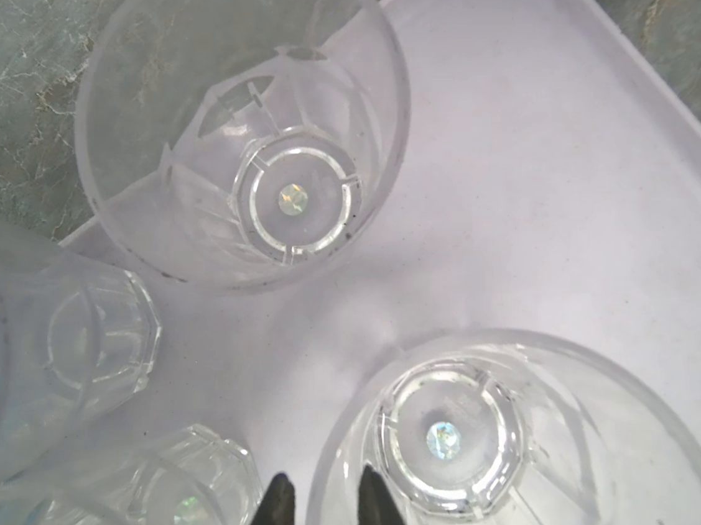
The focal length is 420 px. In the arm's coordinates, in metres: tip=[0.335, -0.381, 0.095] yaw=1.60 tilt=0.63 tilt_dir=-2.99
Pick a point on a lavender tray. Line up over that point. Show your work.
Lavender tray: at (640, 196)
Going straight down, the gripper lands at: (348, 408)
Error right in the picture ≈ 0.122 m
Error up in the picture ≈ 0.081 m
Picture right, in the arm's axes = (cos(yaw), sin(yaw)) = (cos(1.60), sin(1.60)) = (-0.029, 1.000)
Picture up, in the arm's axes = (-sin(yaw), cos(yaw)) = (-1.000, -0.029)
Move = error right × picture right + error up × picture up = 0.122 × (-0.029, 1.000) + 0.081 × (-1.000, -0.029) = (-0.085, 0.120) m
Goal = tip + move = (0.335, -0.381) + (-0.085, 0.120) = (0.250, -0.261) m
Length of the move = √((-0.085)² + 0.120²) = 0.147 m
Lined up already (within 0.02 m)? 0.147 ≥ 0.02, so no
